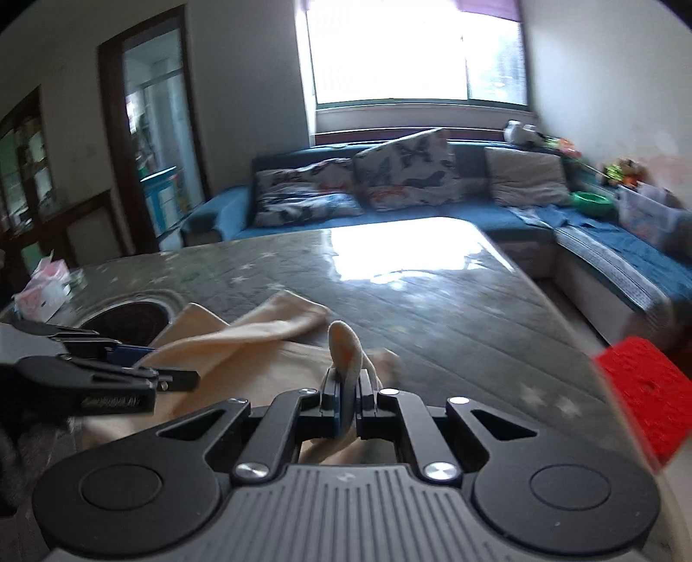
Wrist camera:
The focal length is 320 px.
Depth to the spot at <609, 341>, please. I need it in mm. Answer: 1054 mm.
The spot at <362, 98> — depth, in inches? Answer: About 93 in.
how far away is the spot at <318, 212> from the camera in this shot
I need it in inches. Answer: Roughly 66 in.
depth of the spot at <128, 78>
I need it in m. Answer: The depth is 2.43 m.
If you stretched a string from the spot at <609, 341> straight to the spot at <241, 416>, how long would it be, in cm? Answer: ~154 cm
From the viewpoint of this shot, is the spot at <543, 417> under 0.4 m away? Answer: yes
